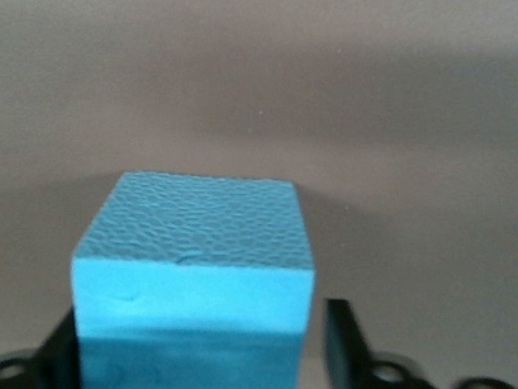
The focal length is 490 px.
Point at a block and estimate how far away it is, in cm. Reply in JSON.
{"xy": [190, 316], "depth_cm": 12.2}
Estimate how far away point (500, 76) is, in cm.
16.4
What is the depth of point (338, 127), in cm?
16.9
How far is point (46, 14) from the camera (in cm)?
15.6
